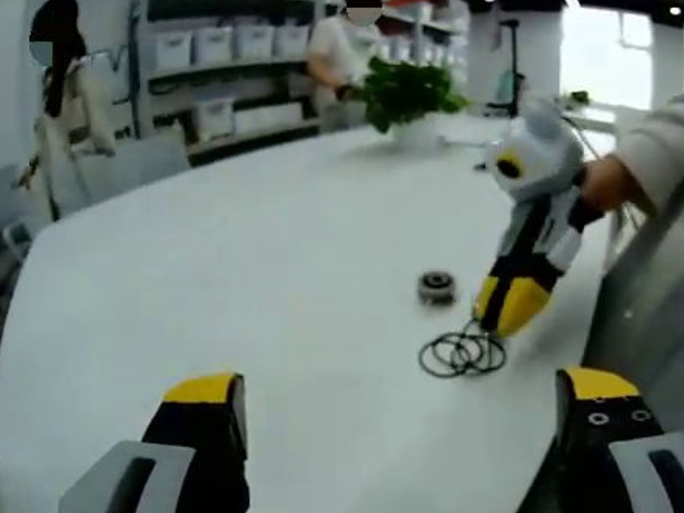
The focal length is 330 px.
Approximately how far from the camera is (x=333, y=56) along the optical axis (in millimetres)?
1476

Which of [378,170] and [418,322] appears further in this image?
[378,170]

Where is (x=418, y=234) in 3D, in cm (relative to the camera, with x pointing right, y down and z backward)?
(11.1, -3.1, -46.9)

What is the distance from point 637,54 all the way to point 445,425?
550.1 cm

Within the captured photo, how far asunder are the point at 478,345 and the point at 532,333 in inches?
2.23

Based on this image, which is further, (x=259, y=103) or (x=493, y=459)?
(x=259, y=103)

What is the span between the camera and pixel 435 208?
0.550 metres

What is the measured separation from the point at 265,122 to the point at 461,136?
6.183 ft

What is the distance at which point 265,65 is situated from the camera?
7.278 feet

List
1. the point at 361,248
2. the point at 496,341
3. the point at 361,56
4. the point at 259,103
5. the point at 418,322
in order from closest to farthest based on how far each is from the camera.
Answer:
the point at 496,341, the point at 418,322, the point at 361,248, the point at 361,56, the point at 259,103

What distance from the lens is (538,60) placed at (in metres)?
3.723

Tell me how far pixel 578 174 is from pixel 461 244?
219 millimetres

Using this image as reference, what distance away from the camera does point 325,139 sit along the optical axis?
1.317 meters

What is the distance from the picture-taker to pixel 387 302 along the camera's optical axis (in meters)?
0.340

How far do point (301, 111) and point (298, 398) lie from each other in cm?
287.7

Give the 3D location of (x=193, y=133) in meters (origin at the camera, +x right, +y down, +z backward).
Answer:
(-1.178, -0.899, -2.212)

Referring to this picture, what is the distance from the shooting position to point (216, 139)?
212.9cm

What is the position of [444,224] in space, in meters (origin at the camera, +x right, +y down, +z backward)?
(0.160, -0.050, -0.493)

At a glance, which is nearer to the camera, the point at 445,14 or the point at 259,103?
the point at 259,103

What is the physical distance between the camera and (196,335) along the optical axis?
318mm

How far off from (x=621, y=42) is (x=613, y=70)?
19.43 inches

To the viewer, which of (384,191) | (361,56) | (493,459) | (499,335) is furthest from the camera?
(361,56)

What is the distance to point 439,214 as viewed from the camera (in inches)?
20.56
